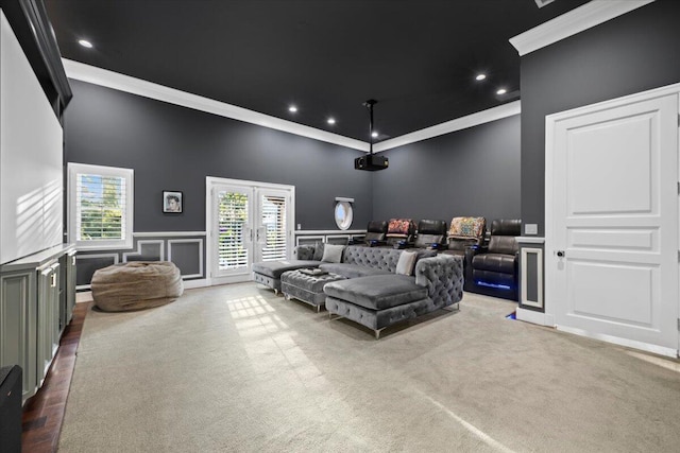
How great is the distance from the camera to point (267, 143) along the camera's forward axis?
6.37 m

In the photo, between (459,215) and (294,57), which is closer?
(294,57)

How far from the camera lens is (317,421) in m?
1.77

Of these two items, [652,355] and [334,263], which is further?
[334,263]

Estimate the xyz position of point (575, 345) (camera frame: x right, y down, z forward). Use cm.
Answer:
(232, 117, 292)

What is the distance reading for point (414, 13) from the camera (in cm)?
315

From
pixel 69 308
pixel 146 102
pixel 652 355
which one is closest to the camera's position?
pixel 652 355

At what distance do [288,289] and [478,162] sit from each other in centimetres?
461

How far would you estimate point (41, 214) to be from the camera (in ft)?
8.64

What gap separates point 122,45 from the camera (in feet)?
12.3

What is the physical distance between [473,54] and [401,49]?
0.98 m

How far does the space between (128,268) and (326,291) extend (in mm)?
2917

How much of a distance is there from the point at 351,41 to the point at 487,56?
1849 mm

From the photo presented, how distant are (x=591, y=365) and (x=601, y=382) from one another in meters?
0.32

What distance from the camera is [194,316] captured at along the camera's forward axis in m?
3.79

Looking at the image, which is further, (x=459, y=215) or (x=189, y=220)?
(x=459, y=215)

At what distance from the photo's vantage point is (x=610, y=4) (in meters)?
2.97

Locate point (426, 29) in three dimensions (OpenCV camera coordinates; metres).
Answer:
(0.99, -2.27, 3.40)

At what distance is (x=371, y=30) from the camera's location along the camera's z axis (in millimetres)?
3432

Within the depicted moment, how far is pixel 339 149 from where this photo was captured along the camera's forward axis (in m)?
7.76

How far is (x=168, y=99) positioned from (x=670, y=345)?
23.8 ft

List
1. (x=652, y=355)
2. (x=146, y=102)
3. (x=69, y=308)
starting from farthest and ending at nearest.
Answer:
(x=146, y=102), (x=69, y=308), (x=652, y=355)

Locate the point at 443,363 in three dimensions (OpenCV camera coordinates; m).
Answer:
(0.88, 1.17, 2.52)
